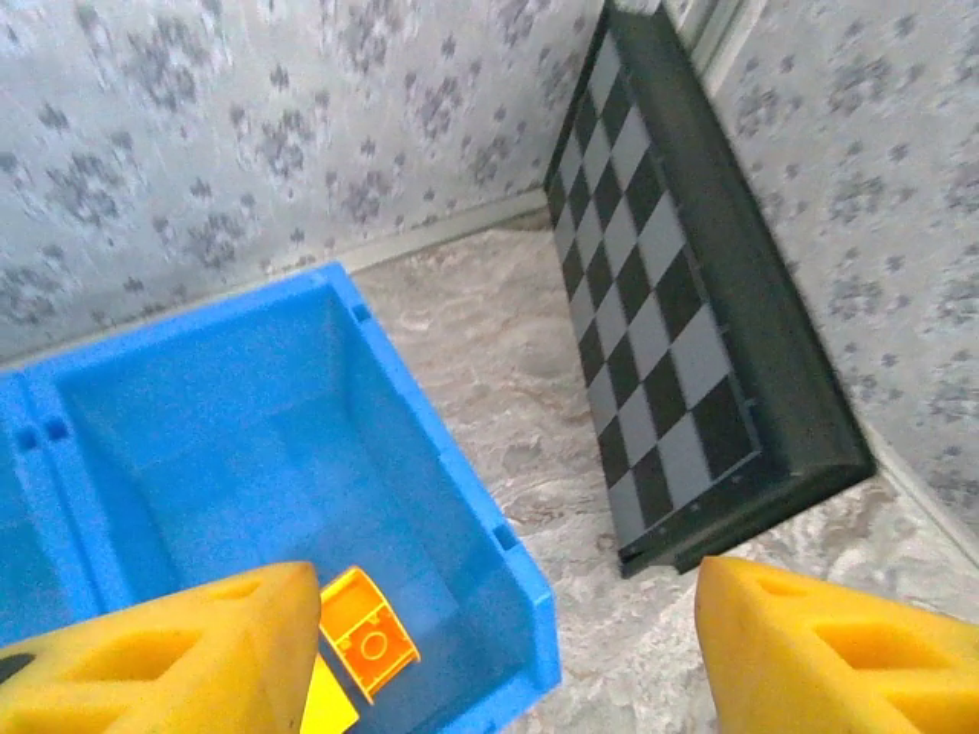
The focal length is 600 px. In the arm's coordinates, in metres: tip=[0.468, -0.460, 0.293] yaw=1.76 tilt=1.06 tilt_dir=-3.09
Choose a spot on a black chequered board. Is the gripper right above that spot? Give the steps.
Black chequered board: pixel (675, 431)
Going straight down, the gripper lands at: (390, 718)
Offset right in the picture ≈ 0.132 m
Offset up in the picture ≈ 0.130 m
Picture right, in the arm's axes = (cos(yaw), sin(yaw)) = (cos(1.76), sin(1.76)) = (-0.188, 0.982)
Picture up, in the arm's axes = (-sin(yaw), cos(yaw)) = (-0.982, -0.188)
Move = offset right × picture right + offset up × picture up = 0.132 × (-0.188, 0.982) + 0.130 × (-0.982, -0.188) = (-0.152, 0.105) m
New position = tip + move = (0.468, -0.460) + (-0.152, 0.105) = (0.316, -0.355) m
Length of the move = √((-0.152)² + 0.105²) = 0.185 m
Lined up (within 0.02 m)? 0.185 ≥ 0.02, so no
